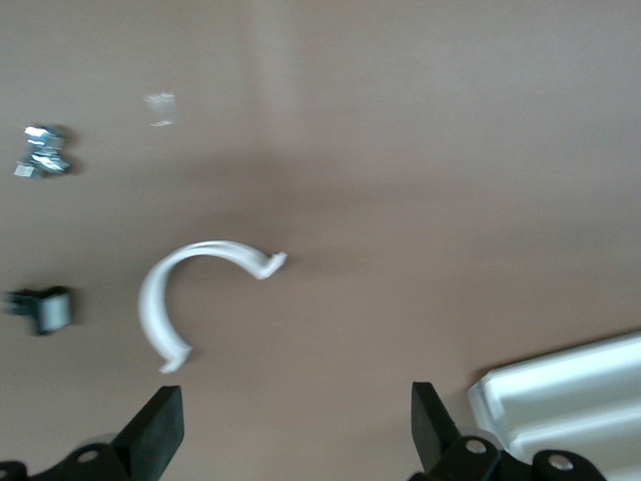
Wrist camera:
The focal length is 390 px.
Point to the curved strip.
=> (153, 301)
